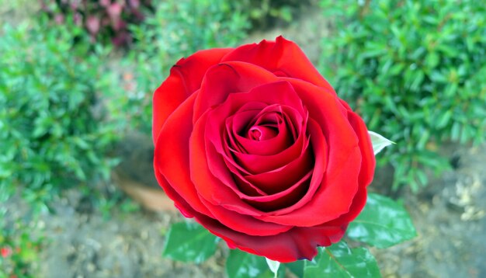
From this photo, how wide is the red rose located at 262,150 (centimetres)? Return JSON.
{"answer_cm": 9.8}
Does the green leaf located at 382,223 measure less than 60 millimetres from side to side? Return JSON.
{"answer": true}
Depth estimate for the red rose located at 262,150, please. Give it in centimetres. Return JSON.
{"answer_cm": 25.3}
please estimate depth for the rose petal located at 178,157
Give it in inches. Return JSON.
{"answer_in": 10.4}
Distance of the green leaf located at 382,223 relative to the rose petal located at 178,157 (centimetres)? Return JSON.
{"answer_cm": 15.0}
